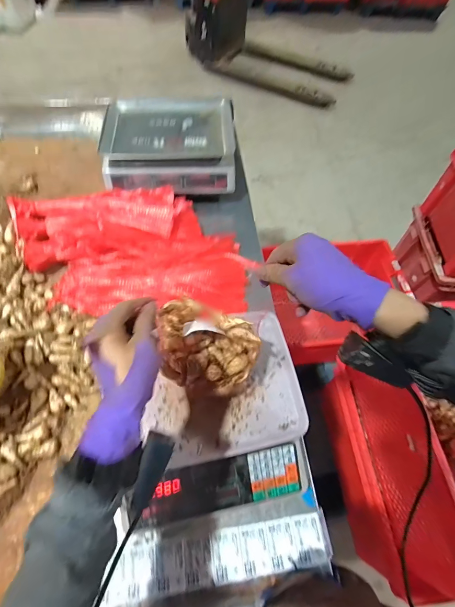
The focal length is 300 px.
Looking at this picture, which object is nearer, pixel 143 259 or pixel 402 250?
pixel 143 259

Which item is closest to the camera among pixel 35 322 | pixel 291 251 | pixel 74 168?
pixel 291 251

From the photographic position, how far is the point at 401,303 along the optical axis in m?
0.250

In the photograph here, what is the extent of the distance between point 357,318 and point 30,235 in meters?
0.742

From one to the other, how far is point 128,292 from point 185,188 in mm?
327

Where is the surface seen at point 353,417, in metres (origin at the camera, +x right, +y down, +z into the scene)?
(0.392, 0.354, 0.933)

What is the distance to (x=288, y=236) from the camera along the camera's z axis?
194.1cm

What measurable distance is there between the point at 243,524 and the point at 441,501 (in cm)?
39.3

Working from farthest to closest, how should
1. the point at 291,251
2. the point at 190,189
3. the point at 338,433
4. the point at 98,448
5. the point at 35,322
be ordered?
the point at 338,433 → the point at 190,189 → the point at 35,322 → the point at 291,251 → the point at 98,448

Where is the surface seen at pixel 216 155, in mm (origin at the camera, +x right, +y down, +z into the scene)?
(-27, -378, 763)

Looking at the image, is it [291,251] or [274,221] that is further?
[274,221]

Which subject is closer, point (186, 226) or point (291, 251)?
point (291, 251)

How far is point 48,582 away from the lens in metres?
0.229

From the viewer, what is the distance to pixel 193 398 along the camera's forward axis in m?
0.475

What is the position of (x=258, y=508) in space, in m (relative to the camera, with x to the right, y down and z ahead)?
(0.050, 0.332, 0.486)

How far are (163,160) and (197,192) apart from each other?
11.7 centimetres

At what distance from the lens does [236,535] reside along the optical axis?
46.2cm

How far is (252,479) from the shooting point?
467mm

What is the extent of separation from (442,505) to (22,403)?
31.88 inches

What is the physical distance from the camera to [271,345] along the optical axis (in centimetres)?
53.2

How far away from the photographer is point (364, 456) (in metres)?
0.868

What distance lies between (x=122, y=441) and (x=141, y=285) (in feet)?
1.450

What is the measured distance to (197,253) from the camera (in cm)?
73.1
